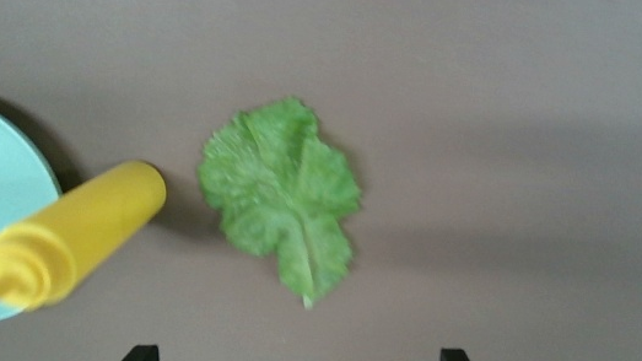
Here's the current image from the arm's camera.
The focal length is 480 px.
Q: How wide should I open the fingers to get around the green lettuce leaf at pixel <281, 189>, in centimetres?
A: Just about 11.0 centimetres.
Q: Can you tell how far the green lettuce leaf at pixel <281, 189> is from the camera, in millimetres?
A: That's 362 millimetres.
